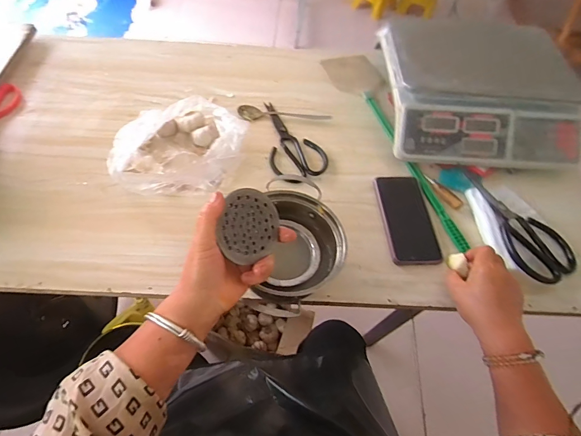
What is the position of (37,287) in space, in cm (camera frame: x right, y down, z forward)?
(-36.2, 9.8, 49.8)

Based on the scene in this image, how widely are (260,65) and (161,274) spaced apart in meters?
0.499

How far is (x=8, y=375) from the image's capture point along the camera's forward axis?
780mm

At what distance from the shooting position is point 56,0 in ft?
6.772

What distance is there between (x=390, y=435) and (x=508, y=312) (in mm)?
283

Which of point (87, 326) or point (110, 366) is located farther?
point (87, 326)

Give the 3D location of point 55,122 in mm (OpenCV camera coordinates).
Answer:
(-447, -182, 665)

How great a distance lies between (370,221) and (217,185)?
26.0cm

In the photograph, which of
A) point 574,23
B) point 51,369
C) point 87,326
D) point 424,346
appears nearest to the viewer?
point 51,369

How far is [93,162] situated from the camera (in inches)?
24.47

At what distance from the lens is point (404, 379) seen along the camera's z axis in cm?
122.1

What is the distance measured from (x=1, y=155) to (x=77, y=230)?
215mm

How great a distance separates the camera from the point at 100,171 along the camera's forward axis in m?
0.616

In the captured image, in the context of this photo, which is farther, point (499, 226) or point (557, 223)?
point (557, 223)

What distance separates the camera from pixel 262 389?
0.628 metres

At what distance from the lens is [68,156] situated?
0.621m

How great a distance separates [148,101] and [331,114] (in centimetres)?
36.5

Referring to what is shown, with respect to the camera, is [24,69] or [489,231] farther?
[24,69]

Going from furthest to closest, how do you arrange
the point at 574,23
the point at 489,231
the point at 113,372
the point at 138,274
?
the point at 574,23 > the point at 489,231 > the point at 138,274 > the point at 113,372

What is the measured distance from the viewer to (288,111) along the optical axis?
29.28 inches

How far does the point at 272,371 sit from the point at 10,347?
62.2 cm

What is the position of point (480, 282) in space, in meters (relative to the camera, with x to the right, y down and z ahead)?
(0.244, 0.084, 0.510)

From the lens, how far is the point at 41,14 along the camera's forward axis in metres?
2.008
